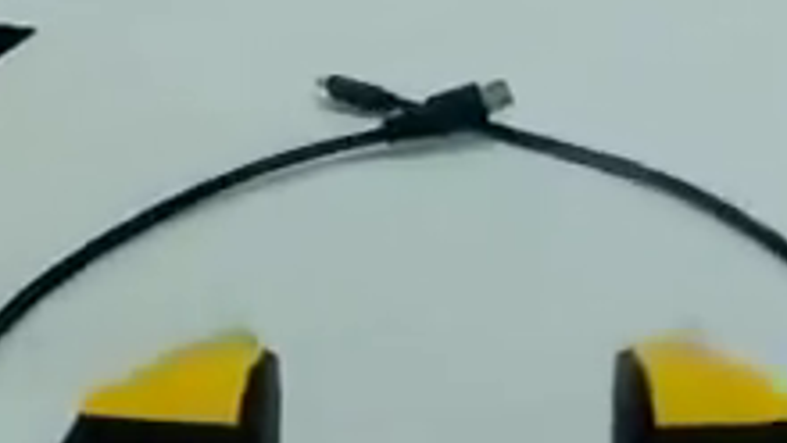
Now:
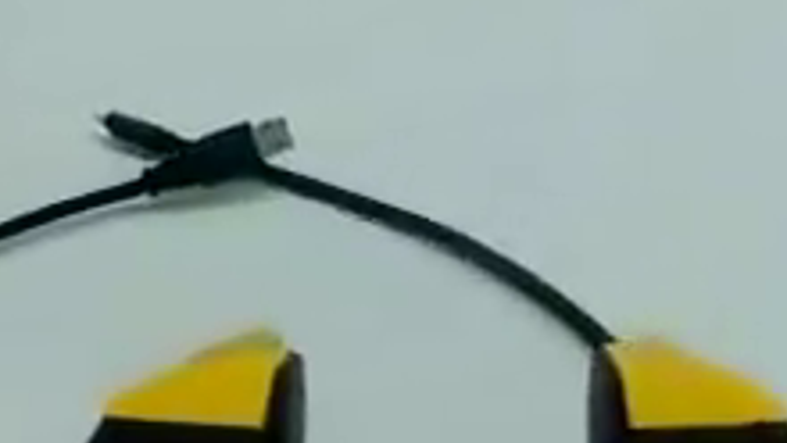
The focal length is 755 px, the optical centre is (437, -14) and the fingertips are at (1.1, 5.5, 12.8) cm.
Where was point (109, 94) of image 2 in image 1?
[293, 66]
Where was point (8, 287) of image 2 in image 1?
[237, 231]
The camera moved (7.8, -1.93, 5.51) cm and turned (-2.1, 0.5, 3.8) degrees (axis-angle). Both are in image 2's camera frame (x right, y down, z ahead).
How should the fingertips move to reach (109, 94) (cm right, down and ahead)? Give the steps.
Same point in image 1: (293, 66)
Lens distortion: too large to triangulate
Estimated depth ≈ 30.6 cm
Right of the camera ≈ -14.4 cm
Down from the camera ≈ 4.7 cm
From the fingertips = (right, down, depth) − fingertips = (-14.4, 4.7, 30.6) − (1.1, 5.5, 12.8) = (-15.5, -0.8, 17.8) cm
If I closed now, would that point be between the fingertips? no
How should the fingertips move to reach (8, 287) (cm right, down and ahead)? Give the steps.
Same point in image 1: (237, 231)
Lens distortion: too large to triangulate
Estimated depth ≈ 19.5 cm
Right of the camera ≈ -13.4 cm
Down from the camera ≈ 9.4 cm
From the fingertips = (right, down, depth) − fingertips = (-13.4, 9.4, 19.5) − (1.1, 5.5, 12.8) = (-14.5, 3.9, 6.7) cm
If I closed now, would that point be between the fingertips? no
